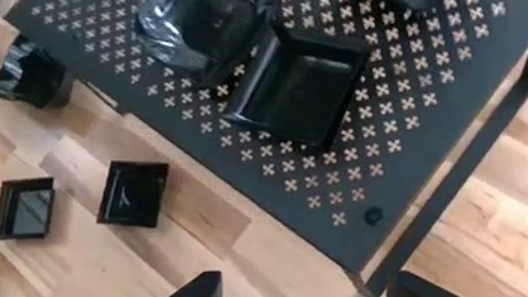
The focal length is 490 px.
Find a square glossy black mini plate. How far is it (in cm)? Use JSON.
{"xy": [24, 206], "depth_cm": 48.0}
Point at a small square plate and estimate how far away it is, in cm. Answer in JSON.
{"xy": [291, 95], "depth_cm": 26.6}
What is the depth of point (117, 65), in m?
0.32
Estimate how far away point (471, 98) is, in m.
0.25
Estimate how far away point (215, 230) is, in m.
0.43
